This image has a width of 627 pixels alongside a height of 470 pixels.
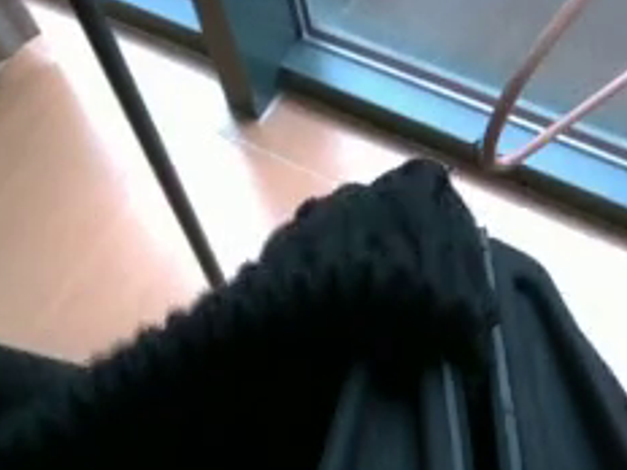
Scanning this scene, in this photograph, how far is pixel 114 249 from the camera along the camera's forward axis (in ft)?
4.933

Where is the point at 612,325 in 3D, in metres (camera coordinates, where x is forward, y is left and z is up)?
(1.293, -0.454, -0.137)

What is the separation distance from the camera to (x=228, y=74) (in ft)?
4.992

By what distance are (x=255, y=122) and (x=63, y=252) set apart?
399 mm

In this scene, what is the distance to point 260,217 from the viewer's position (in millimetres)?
1488

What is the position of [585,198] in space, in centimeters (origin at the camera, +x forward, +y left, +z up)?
(137.6, -43.3, 5.8)

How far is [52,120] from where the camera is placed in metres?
1.687

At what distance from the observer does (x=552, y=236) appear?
139.0 cm

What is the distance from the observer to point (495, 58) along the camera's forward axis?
55.31 inches

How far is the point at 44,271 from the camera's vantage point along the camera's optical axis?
150.3 cm

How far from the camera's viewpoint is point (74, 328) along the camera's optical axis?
1.433m

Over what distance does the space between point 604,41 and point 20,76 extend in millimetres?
1101

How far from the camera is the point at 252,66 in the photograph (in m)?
1.507

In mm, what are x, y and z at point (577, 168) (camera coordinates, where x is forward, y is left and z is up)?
(1388, -423, 105)
